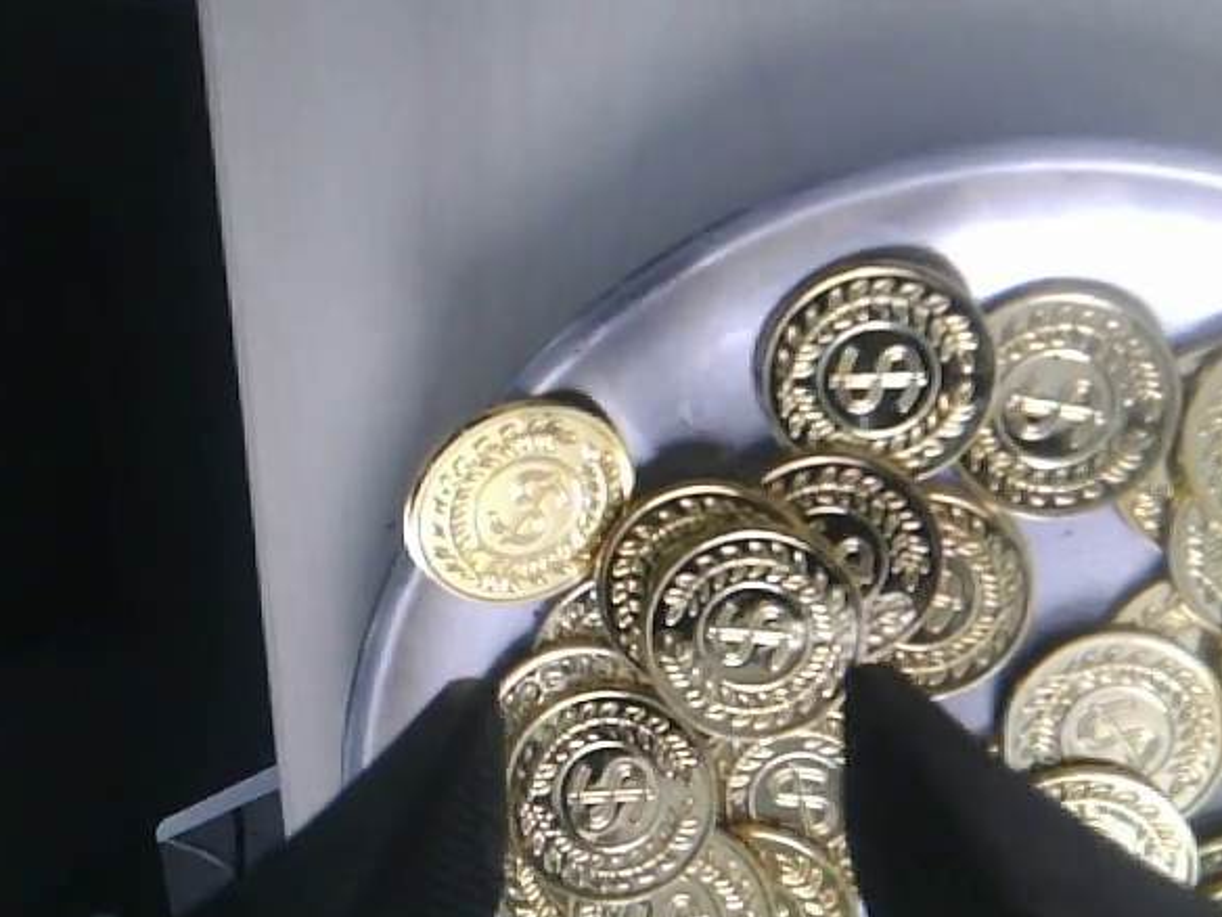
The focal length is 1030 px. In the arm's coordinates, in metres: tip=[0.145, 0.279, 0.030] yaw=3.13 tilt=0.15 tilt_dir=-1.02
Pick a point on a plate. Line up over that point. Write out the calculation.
Plate: at (1162, 185)
Spot straight below the gripper: (667, 620)
Offset right in the picture: about 0.064 m
Offset up in the picture: about 0.065 m
Picture right, in the arm's axes = (cos(yaw), sin(yaw)) = (cos(3.13), sin(3.13)) = (-1.000, 0.012)
Picture up, in the arm's axes = (-sin(yaw), cos(yaw)) = (-0.012, -1.000)
Move = offset right * picture right + offset up * picture up = 0.064 * (-1.000, 0.012) + 0.065 * (-0.012, -1.000) = (-0.065, -0.064) m
Goal = tip + move = (0.145, 0.279) + (-0.065, -0.064) = (0.080, 0.215) m
Length of the move = sqrt((-0.065)^2 + (-0.064)^2) = 0.091 m
Lined up already (within 0.02 m)? 0.091 >= 0.02, so no
